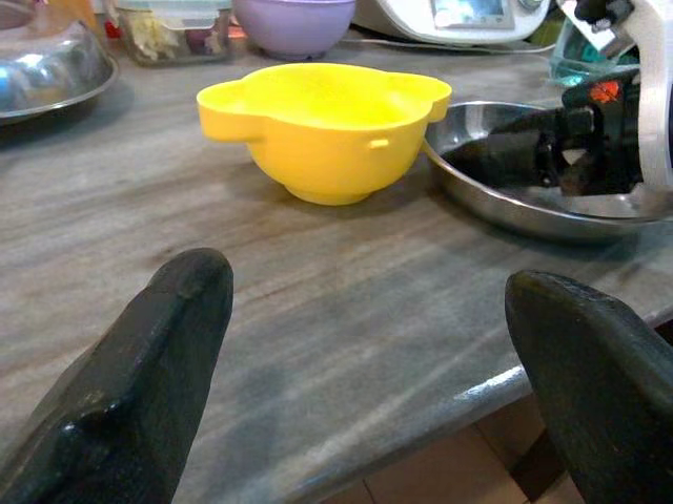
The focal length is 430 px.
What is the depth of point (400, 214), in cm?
24.6
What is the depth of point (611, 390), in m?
0.07
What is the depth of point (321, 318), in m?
0.18
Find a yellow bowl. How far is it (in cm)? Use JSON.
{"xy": [325, 126], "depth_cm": 19.4}
